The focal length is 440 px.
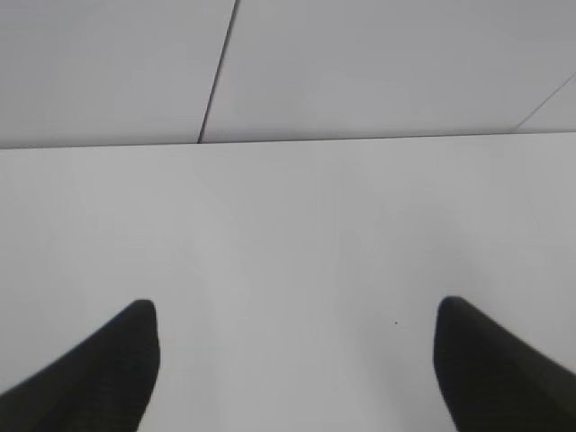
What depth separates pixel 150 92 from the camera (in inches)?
12.94

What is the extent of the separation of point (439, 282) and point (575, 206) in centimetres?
23.8

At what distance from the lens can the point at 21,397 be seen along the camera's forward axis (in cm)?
7.0

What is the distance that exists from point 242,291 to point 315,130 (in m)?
0.181

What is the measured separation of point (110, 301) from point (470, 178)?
1.231ft

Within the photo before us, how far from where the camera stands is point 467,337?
96 mm

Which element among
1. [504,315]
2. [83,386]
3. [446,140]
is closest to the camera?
[83,386]

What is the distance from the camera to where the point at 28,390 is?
7.2cm

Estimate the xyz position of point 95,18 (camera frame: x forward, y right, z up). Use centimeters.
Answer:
(26.5, -11.4, 10.8)

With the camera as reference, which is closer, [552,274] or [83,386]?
[83,386]

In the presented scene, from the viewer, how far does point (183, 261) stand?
1.066ft

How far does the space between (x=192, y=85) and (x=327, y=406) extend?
24.7 cm

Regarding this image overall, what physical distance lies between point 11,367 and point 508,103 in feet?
1.655

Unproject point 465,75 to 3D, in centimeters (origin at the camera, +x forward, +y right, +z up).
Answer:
(42.0, 16.7, 11.9)

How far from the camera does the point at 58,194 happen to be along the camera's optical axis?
0.323 metres

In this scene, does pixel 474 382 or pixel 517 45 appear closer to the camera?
pixel 474 382

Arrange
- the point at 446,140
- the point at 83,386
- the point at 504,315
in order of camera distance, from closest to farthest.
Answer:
the point at 83,386
the point at 504,315
the point at 446,140

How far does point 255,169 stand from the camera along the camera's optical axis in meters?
0.395

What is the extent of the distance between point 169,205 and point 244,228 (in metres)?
0.061

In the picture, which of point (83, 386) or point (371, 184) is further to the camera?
point (371, 184)

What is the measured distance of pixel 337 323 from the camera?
33.5 cm

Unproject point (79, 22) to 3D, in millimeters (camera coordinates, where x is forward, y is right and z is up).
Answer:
(265, -123, 106)

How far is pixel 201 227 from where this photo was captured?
1.135 ft
